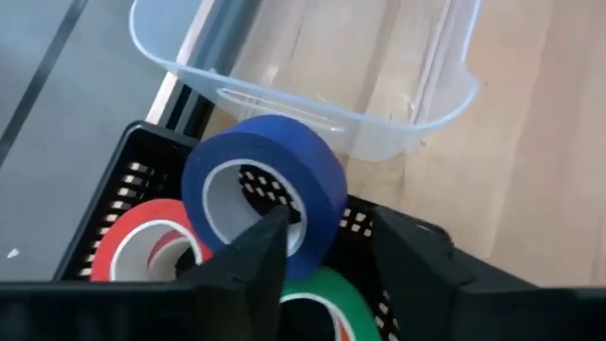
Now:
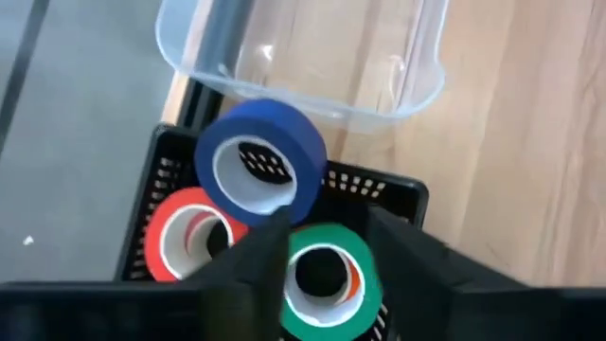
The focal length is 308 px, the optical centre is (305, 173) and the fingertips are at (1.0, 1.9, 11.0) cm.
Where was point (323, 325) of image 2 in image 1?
out of view
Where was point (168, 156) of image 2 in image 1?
[142, 162]
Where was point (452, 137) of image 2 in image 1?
[473, 172]
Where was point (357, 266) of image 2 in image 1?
[348, 328]
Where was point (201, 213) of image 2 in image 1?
[172, 233]
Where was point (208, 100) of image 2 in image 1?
[196, 106]
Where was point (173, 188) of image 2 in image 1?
[142, 198]
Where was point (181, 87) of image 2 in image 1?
[171, 91]
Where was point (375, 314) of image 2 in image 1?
out of view
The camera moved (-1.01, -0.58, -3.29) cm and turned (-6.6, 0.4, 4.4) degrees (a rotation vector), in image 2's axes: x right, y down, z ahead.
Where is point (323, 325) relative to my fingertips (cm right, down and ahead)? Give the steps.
Match in image 1: out of view, so can't triangulate
Estimated depth ~ 15.4 cm
Right of the camera = (x - centre x) * depth / focal length = (323 - 305) * 15.4 / 308 = 0.9 cm
Down from the camera = (y - centre y) * depth / focal length = (325 - 173) * 15.4 / 308 = 7.6 cm
From the fingertips = (right, down, depth) - fingertips = (0.9, 7.6, 15.4) - (1.0, 1.9, 11.0) = (-0.1, 5.7, 4.4) cm
Would the fingertips close on that exact spot? no
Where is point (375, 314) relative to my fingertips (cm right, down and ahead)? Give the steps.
Match in image 1: out of view, so can't triangulate
Estimated depth ~ 15.3 cm
Right of the camera = (x - centre x) * depth / focal length = (375 - 305) * 15.3 / 308 = 3.5 cm
Down from the camera = (y - centre y) * depth / focal length = (314 - 173) * 15.3 / 308 = 7.0 cm
From the fingertips = (right, down, depth) - fingertips = (3.5, 7.0, 15.3) - (1.0, 1.9, 11.0) = (2.5, 5.1, 4.3) cm
Would the fingertips close on that exact spot? no
